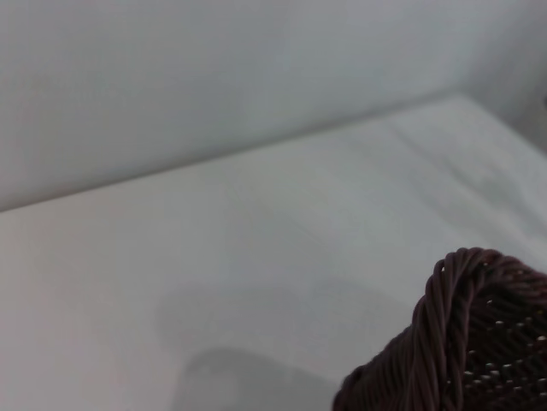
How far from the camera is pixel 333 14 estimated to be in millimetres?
428

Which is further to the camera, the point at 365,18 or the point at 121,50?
the point at 365,18

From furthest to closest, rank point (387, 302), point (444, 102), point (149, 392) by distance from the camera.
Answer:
point (444, 102) > point (387, 302) > point (149, 392)

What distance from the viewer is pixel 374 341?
384 mm

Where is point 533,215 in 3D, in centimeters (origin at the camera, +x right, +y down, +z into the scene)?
(29.9, 0.9, 59.1)

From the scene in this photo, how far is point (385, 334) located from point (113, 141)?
245mm

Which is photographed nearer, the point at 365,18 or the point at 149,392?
the point at 149,392

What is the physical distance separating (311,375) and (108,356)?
0.129 meters

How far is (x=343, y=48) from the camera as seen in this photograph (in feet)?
1.568

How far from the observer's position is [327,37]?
448mm

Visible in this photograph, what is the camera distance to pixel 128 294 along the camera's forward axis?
339 mm

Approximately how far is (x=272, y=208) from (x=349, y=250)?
2.99 inches

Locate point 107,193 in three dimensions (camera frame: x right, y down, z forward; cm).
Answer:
(-12.0, -1.0, 39.2)

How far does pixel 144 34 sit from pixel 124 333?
0.598 feet

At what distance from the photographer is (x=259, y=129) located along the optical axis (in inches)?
19.36

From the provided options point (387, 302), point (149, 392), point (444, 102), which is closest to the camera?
point (149, 392)

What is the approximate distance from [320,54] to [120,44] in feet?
0.669

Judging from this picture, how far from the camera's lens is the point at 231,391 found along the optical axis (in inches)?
12.42

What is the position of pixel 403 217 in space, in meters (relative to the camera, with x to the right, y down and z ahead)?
(0.132, 0.009, 0.508)

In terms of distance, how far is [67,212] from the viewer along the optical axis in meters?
0.366

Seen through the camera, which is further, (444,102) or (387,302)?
(444,102)

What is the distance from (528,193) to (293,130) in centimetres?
30.0

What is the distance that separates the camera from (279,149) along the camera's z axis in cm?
52.2
